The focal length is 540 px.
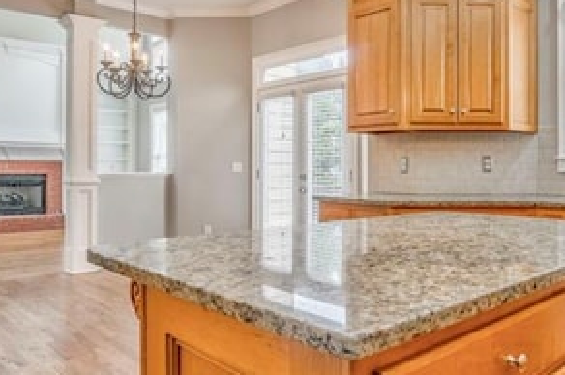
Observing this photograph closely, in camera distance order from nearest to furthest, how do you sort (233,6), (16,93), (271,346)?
(271,346) → (233,6) → (16,93)

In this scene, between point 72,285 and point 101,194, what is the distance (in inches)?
50.9

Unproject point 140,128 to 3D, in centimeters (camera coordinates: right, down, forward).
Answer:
(-270, -119, 1093)

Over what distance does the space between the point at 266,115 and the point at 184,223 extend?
162cm

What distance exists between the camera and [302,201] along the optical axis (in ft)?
18.5

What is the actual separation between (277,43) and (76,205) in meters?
2.64

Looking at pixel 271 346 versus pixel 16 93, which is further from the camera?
pixel 16 93

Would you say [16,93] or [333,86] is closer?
[333,86]

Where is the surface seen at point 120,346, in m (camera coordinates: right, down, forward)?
(-0.95, 0.95, 3.50)

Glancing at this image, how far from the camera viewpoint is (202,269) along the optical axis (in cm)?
111

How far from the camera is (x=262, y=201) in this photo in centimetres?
609

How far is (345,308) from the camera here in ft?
2.70

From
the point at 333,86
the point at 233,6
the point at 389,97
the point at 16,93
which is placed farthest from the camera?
the point at 16,93

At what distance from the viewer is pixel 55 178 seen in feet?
32.5

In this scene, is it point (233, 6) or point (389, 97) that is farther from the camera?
point (233, 6)

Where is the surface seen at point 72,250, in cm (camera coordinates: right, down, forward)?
(-204, 60, 575)

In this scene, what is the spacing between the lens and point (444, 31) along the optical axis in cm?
347

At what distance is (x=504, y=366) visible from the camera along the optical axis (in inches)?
37.8

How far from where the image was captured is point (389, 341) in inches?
28.2

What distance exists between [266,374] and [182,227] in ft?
19.2

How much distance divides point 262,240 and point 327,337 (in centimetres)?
79

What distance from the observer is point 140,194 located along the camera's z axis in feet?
21.3

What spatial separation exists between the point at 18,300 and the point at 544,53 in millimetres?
4481
